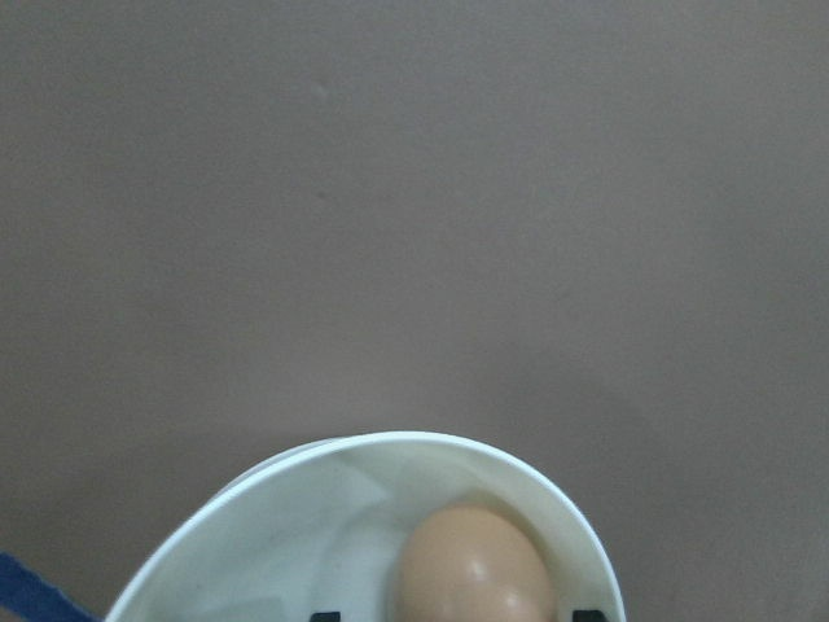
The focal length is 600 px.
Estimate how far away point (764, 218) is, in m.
0.218
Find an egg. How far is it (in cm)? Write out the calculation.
Pixel: (473, 565)
Opposite edges: (397, 562), (543, 562)
Span in the image = 543 - 397 = 146 px
Physical span ≈ 3.9 cm
Depth = focal length * physical span / span in the image = 600 * 3.9 / 146 = 16.0 cm
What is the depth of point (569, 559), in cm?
17.2
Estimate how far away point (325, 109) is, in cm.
16.5
